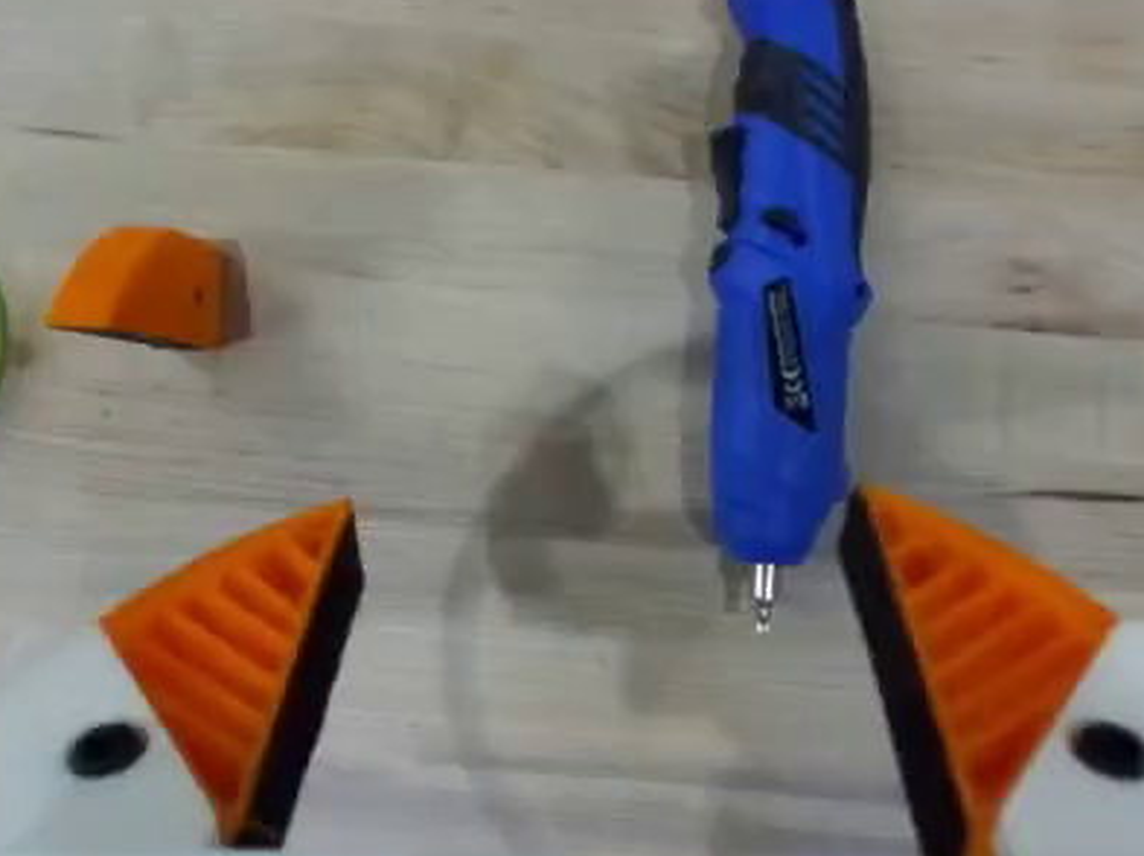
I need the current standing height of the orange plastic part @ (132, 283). 3.4 inches
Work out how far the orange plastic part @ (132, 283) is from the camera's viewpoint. 13.2 inches
